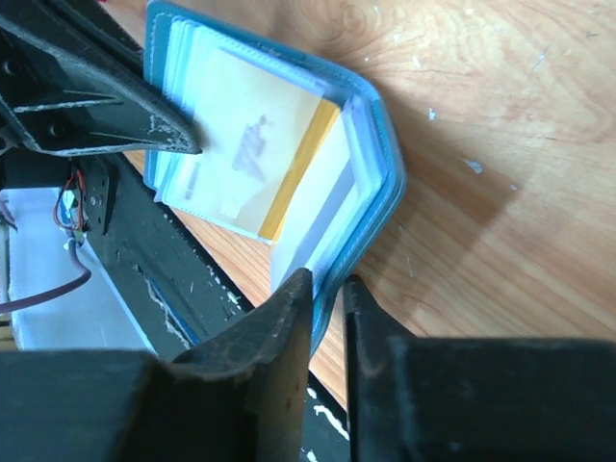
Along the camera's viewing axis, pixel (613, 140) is 0.111 metres out.
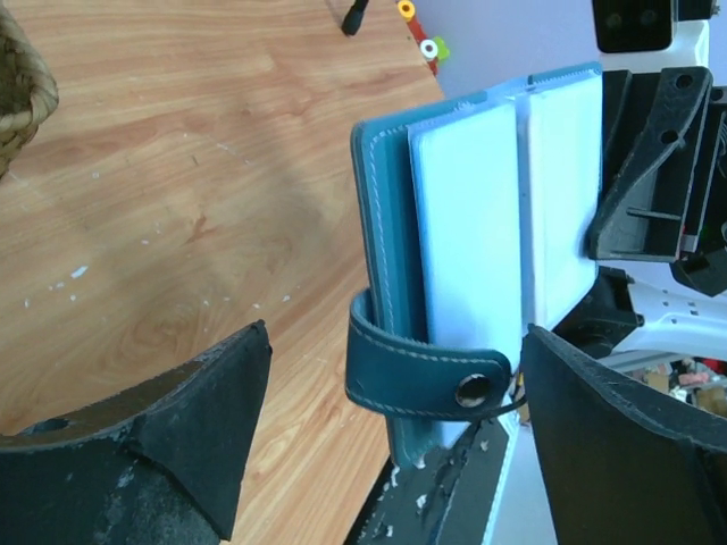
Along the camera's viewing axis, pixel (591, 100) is 0.191 metres out.
